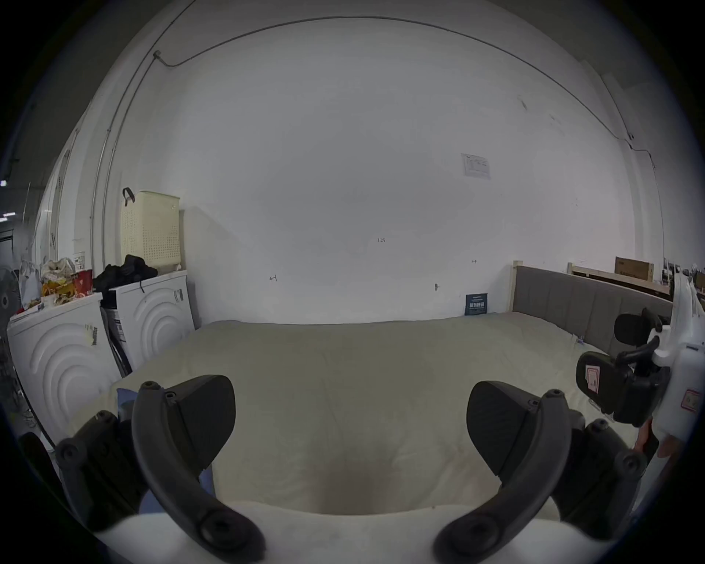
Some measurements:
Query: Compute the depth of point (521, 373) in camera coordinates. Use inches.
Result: About 20.2 inches from the camera.
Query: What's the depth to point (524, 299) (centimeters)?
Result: The depth is 100.9 centimeters.
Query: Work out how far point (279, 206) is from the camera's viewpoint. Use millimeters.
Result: It's 1114 millimeters away.
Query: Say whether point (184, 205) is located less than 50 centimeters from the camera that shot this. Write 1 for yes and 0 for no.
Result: 0
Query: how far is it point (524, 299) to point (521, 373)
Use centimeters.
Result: Best guess: 72.8 centimeters.
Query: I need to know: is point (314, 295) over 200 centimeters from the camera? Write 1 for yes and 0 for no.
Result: 0
